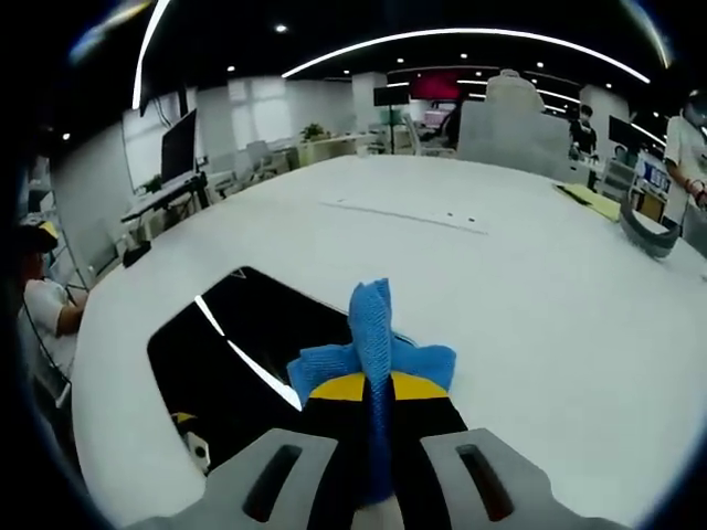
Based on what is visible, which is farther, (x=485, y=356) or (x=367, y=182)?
(x=367, y=182)

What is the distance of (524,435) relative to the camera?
8.4cm

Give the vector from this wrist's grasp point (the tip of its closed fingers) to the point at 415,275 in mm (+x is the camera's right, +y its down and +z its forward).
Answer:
(34, -51, 88)

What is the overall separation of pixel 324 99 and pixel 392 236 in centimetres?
625.3

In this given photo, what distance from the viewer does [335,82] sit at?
184.62 inches

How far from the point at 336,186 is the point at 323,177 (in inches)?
6.07

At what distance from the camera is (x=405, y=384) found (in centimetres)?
9.2

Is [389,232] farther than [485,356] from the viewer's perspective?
Yes

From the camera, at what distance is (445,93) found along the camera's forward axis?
6.630 feet

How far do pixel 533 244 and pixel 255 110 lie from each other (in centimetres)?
540.7

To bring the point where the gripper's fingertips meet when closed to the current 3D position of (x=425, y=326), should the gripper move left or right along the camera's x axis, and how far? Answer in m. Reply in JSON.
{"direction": "right", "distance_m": 0.031}

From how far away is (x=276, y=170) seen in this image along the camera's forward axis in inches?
150.02

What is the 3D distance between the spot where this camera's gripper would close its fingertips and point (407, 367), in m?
0.016

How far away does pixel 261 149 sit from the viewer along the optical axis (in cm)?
345.3

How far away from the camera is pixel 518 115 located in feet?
1.965

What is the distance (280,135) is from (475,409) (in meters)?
5.509

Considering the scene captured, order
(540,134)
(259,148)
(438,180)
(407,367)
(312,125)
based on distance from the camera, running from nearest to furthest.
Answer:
(407,367) < (438,180) < (540,134) < (259,148) < (312,125)

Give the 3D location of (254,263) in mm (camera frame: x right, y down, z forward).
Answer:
(-140, -9, 266)

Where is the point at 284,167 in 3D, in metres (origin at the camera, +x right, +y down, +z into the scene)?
(-1.571, -1.956, 3.901)

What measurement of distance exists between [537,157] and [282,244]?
0.902m

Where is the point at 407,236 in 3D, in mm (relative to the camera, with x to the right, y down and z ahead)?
(48, -41, 279)

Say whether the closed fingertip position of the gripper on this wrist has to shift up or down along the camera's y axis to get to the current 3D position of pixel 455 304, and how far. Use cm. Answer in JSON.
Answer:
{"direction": "up", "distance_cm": 2.8}

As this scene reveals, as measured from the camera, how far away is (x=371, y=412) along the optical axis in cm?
9.1

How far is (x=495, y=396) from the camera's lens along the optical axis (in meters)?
0.109

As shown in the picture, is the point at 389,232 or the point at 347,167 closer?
the point at 389,232

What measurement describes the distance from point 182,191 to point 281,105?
5025mm

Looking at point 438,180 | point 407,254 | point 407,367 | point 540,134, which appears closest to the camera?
point 407,367
